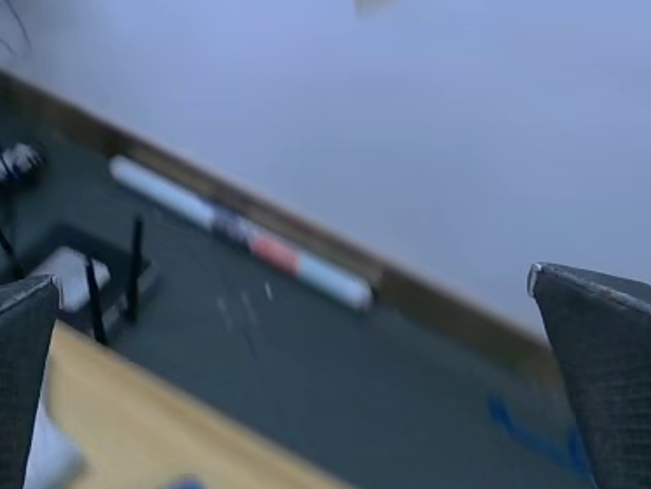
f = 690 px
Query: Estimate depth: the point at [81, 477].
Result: Around 10.7 in.
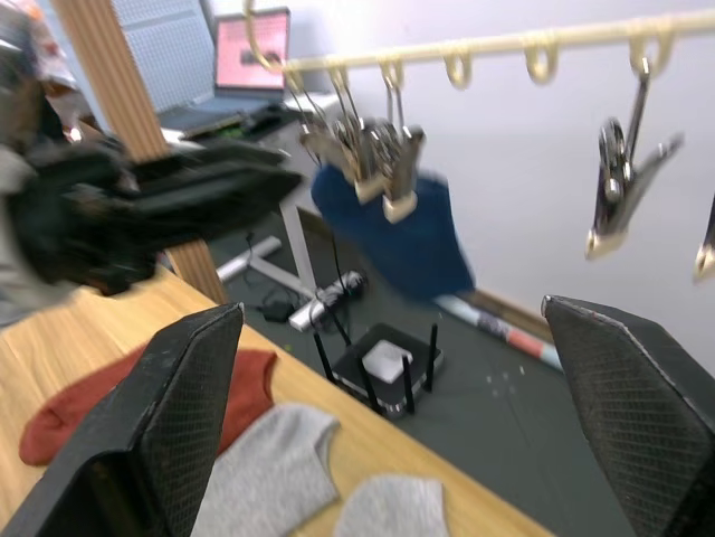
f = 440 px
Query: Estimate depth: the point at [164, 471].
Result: Around 2.5 in.
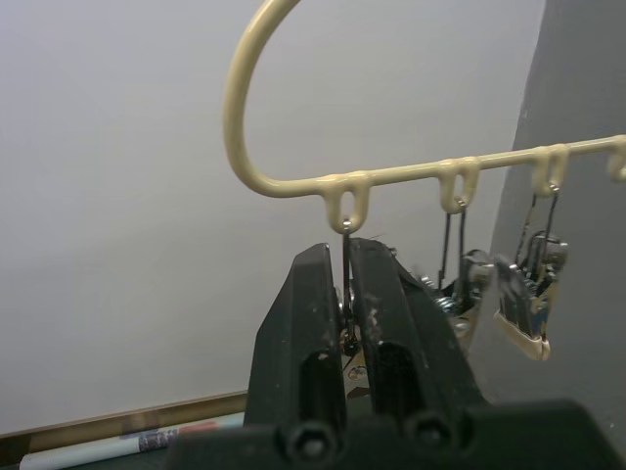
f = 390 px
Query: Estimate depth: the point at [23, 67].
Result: Around 21.2 in.
